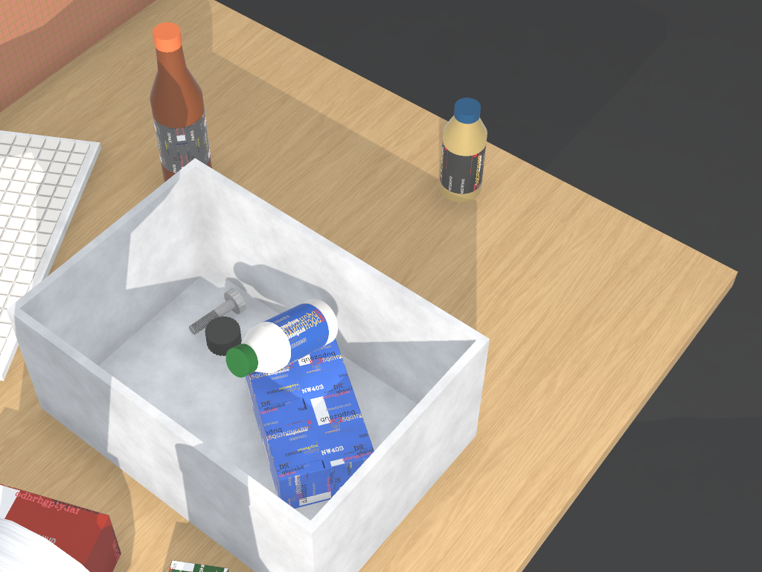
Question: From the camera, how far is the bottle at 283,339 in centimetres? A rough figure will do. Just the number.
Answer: 120

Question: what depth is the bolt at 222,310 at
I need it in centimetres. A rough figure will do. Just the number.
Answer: 137

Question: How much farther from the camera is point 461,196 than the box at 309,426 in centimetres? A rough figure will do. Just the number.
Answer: 28

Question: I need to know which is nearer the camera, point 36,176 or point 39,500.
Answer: point 39,500

